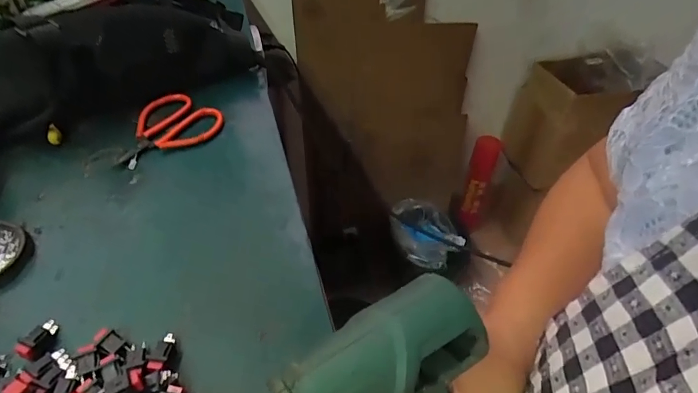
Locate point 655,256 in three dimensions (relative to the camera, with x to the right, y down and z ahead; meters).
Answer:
(0.121, 0.024, 0.171)

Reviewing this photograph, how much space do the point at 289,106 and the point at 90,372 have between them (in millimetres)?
641

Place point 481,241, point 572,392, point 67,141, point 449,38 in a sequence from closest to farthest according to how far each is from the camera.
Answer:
1. point 572,392
2. point 67,141
3. point 449,38
4. point 481,241

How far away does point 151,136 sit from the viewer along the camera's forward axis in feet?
1.409

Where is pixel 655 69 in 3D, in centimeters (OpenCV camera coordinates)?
(59.0, -24.5, 83.4)

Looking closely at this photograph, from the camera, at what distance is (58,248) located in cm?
34.8

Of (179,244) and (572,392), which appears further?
(179,244)

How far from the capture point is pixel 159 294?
0.320 m

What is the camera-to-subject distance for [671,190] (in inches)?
7.20

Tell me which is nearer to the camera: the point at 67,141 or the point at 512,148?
the point at 67,141

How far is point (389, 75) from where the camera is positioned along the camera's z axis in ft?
2.983

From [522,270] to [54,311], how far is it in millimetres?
331

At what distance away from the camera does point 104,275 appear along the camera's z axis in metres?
0.333

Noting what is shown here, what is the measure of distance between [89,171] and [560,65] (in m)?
0.837

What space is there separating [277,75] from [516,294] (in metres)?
0.623

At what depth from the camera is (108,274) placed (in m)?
0.335

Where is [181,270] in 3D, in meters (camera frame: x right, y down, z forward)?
(-0.130, 0.057, 0.338)

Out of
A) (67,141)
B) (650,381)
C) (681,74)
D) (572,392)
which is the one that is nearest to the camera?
(650,381)

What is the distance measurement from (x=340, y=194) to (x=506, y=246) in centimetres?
49.7

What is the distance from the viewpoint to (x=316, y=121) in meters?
0.881

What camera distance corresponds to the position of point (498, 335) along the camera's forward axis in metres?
0.243

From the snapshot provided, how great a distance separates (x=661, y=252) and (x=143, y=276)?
329 millimetres
